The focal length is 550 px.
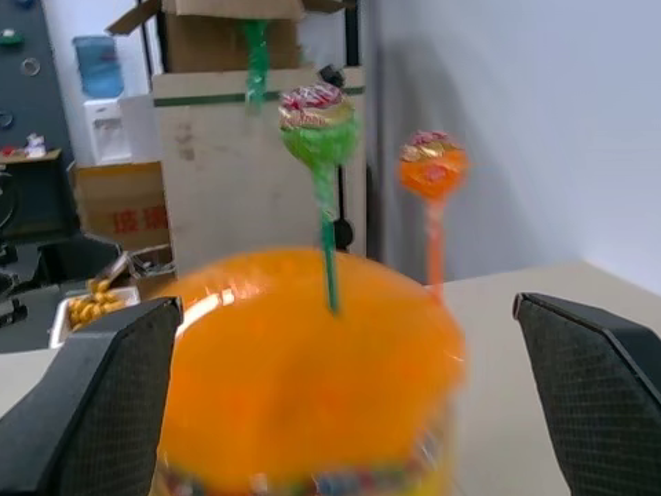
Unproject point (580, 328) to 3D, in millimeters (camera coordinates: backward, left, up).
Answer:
(-83, -38, -12)

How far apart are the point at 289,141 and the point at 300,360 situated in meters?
0.079

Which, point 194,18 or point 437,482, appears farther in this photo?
point 194,18

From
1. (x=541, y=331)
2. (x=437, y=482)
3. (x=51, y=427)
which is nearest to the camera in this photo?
(x=51, y=427)

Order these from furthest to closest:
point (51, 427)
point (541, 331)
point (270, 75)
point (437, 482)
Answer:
point (270, 75), point (437, 482), point (541, 331), point (51, 427)

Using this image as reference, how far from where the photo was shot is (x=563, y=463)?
8.5cm

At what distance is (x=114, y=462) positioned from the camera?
0.227 feet

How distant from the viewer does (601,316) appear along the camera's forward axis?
0.083m

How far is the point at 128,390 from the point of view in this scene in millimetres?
76

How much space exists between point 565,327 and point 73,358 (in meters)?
0.075

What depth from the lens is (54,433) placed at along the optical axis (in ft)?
0.195

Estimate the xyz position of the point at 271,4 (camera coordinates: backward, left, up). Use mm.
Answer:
(-977, 104, 430)

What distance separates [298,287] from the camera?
232 mm

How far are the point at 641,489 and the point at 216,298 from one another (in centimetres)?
19.1

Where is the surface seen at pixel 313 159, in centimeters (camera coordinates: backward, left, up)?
(-19.6, 0.6, 3.2)

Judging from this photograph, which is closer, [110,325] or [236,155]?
[110,325]

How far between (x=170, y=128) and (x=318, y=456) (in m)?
0.931

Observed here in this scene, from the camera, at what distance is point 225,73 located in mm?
1005

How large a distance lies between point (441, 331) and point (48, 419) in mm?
176

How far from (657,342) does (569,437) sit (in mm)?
21

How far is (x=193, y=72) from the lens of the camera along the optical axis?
40.75 inches

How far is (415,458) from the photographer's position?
0.662 ft
